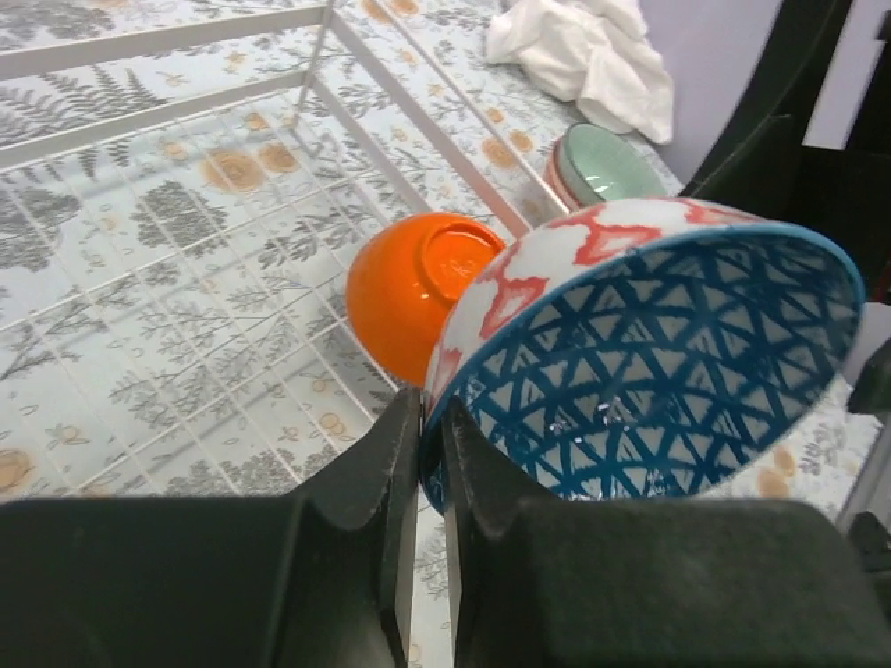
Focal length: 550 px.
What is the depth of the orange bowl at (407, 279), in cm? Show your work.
Physical size ~ 9.4 cm
Edge pixels: (370, 352), (453, 213)
Apparent size = sqrt((453 - 370)**2 + (352 - 213)**2) = 162 px
Distance = focal length * physical size / apparent size = 550 * 9.4 / 162 = 31.9 cm
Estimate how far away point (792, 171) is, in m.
0.201
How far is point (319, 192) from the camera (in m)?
0.423
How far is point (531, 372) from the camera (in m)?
0.187
